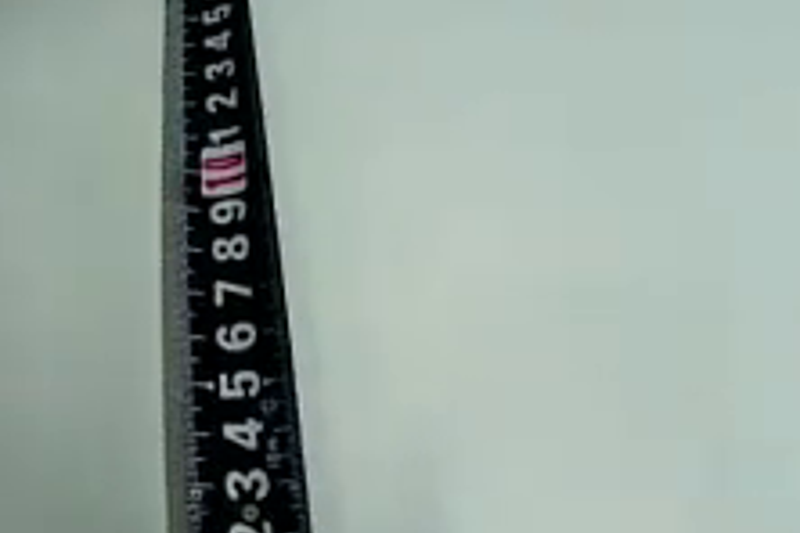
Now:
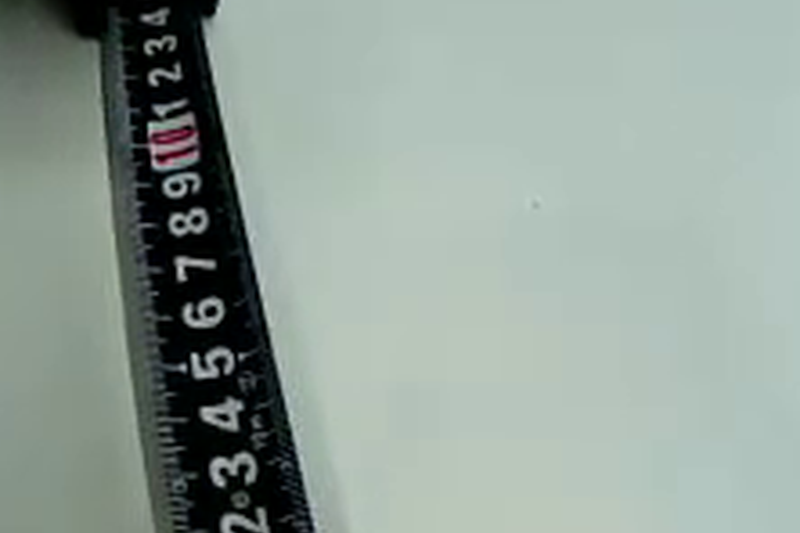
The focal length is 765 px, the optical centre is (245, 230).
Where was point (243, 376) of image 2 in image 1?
[242, 44]
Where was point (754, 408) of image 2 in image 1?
[644, 148]
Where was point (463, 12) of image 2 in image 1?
out of view
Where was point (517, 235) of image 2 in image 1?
[458, 5]
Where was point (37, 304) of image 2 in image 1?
[99, 15]
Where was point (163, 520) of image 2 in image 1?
[172, 148]
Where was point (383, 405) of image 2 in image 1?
[343, 91]
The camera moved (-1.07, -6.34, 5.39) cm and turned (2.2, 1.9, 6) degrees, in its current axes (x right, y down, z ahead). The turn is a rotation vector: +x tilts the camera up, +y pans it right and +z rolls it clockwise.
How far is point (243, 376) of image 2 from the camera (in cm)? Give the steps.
Match in image 1: (242, 44)
Lens distortion: small
Without the rotation = (242, 44) rotated by (-2.2, -1.9, -6) degrees = (199, 77)
Shift in y = 77 − 376 = -299 px
Pixels from centre = 77 − 230 = -153 px
Depth = (focal length × move down − pixels from centre × move ahead) ÷ shift = (765 × (-6.34) − (-153) × 5.39) ÷ (-299) = (-4850.1 − (-824.67)) ÷ (-299) = -4025.43 ÷ (-299) = 13.5 cm
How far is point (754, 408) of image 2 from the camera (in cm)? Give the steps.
Match in image 1: (644, 148)
Lens distortion: too large to triangulate
Depth by eye ≈ 13.3 cm
